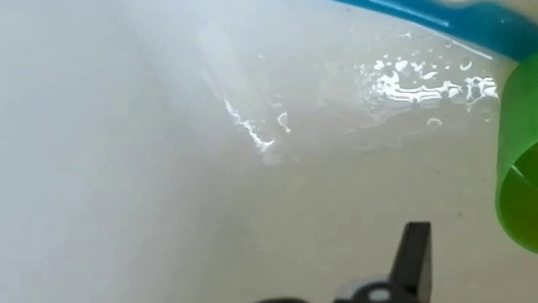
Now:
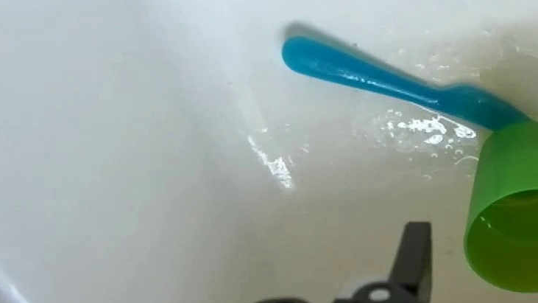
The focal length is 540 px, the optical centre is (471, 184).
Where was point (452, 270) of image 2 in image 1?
[462, 235]
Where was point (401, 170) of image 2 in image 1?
[403, 114]
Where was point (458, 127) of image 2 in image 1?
[475, 58]
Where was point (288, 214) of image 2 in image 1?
[265, 171]
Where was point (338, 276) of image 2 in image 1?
[327, 244]
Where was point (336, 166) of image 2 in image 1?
[324, 110]
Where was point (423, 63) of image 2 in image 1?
out of view
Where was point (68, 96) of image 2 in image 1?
out of view
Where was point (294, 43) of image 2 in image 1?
out of view
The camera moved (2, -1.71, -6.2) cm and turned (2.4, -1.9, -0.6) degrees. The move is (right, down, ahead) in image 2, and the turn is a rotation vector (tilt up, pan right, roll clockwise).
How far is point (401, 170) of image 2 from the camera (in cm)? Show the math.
Same point in image 1: (403, 114)
Lens distortion: small
With the camera's turn undone = (403, 114) rotated by (-2.4, 1.9, 0.6) degrees = (422, 136)
Disparity in y = 136 - 170 = -34 px
Pixels from centre = 136 - 184 = -48 px
Depth = (focal length * move down - pixels from centre * move ahead) / disparity = (540 * (-1.71) - (-48) * (-6.2)) / (-34) = (-923.4 - 297.6) / (-34) = -1221 / (-34) = 35.9 cm
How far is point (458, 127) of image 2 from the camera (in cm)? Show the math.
Same point in image 1: (475, 58)
Lens distortion: small
With the camera's turn undone = (475, 58) rotated by (-2.4, 1.9, 0.6) degrees = (494, 82)
Disparity in y = 82 - 127 = -45 px
Pixels from centre = 82 - 184 = -102 px
Depth = (focal length * move down - pixels from centre * move ahead) / disparity = (540 * (-1.71) - (-102) * (-6.2)) / (-45) = (-923.4 - 632.4) / (-45) = -1555.8 / (-45) = 34.6 cm
